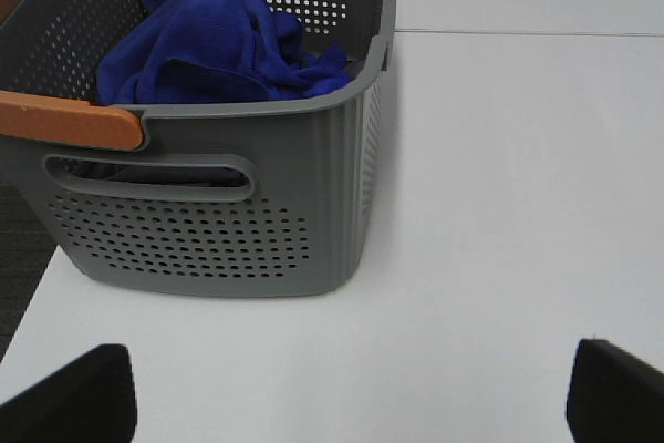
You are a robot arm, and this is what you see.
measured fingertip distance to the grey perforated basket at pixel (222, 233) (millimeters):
256
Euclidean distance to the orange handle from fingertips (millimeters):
230
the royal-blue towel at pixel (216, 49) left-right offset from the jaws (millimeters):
114 left
